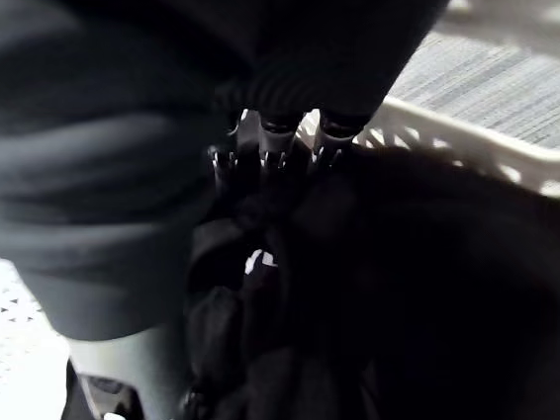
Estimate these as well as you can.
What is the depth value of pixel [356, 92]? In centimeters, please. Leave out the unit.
7.9
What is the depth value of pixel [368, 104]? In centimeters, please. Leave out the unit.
8.6
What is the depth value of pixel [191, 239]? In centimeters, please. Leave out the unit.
6.8
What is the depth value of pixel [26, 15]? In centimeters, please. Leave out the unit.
3.6
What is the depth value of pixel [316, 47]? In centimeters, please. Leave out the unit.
6.2
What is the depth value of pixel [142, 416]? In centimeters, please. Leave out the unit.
7.3
